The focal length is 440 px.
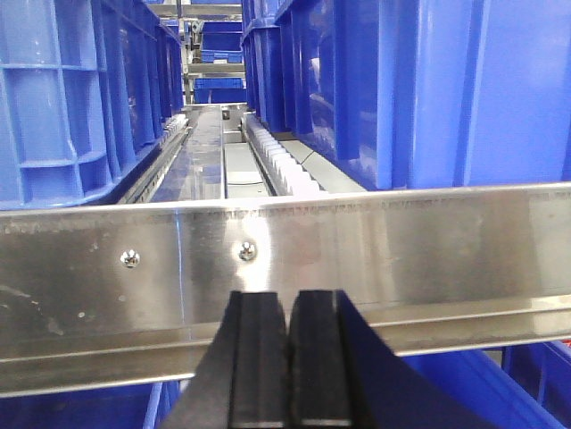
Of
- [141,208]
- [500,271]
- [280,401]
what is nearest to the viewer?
[280,401]

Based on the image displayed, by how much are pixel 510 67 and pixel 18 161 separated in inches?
11.00

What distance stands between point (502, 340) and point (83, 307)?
0.23m

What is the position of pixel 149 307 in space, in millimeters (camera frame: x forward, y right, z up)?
(228, -70, -55)

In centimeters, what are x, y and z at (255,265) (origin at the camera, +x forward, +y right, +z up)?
(23.1, -1.6, -3.5)

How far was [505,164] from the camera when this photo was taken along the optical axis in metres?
0.26

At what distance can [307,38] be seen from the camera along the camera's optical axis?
1.562 ft

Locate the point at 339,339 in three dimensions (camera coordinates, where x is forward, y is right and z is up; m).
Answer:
(0.090, 0.011, -0.028)

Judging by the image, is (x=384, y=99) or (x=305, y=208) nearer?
(x=305, y=208)

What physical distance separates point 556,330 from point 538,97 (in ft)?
0.46

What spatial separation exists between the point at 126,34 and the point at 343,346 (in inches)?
15.33

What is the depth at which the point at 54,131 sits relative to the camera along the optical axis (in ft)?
0.84

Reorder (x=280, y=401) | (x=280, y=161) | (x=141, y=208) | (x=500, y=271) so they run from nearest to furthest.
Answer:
(x=280, y=401) → (x=141, y=208) → (x=500, y=271) → (x=280, y=161)

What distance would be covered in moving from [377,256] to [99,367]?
16.0 centimetres

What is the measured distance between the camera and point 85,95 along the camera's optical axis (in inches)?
10.99

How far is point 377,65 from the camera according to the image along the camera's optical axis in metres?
0.27

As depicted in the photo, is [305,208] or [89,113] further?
[89,113]

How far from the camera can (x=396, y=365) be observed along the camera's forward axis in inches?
3.13

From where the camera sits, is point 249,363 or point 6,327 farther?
point 6,327

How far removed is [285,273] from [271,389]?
6.30 inches

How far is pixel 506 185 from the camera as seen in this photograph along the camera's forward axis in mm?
245

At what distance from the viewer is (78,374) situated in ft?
0.77

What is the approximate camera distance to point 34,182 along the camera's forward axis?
257 millimetres
